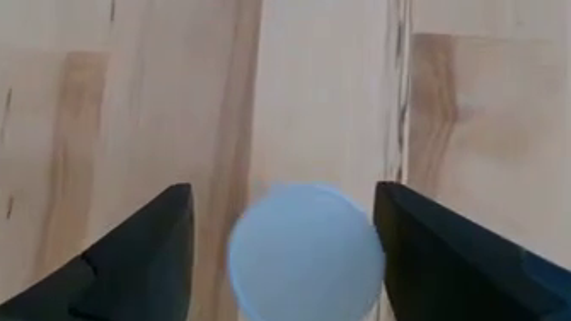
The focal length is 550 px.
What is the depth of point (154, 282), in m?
0.073
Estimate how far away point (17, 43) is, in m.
0.165
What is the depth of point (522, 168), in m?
0.153
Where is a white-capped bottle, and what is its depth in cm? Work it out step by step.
Position in the image: (305, 262)
Edge pixels: (227, 263), (384, 263)
Size in the image = 384 - 227 = 157 px
True size ≈ 2.7 cm
Distance = focal length · true size / size in the image = 550 · 2.7 / 157 = 9.5 cm
